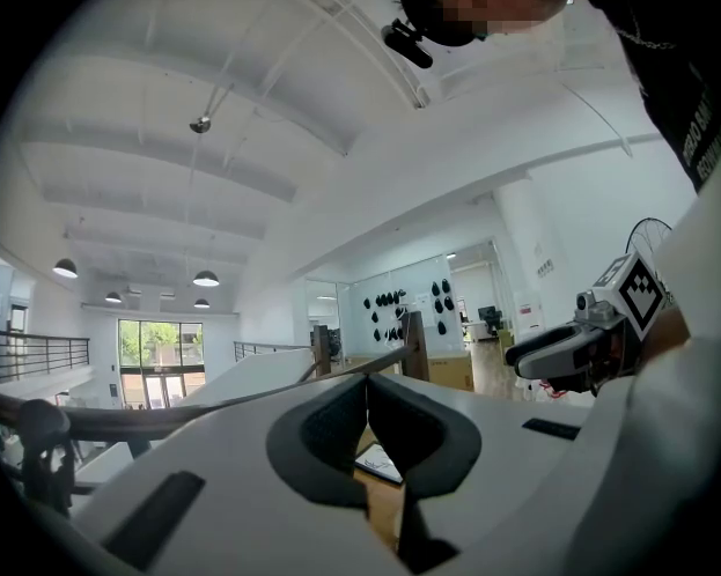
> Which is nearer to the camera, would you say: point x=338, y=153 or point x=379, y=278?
point x=338, y=153
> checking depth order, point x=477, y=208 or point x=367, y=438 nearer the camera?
point x=367, y=438
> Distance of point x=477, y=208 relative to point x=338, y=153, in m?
2.59 meters
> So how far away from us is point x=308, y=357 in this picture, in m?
2.16 meters
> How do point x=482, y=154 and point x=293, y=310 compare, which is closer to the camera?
point x=482, y=154
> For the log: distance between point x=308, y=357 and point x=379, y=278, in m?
2.45 meters
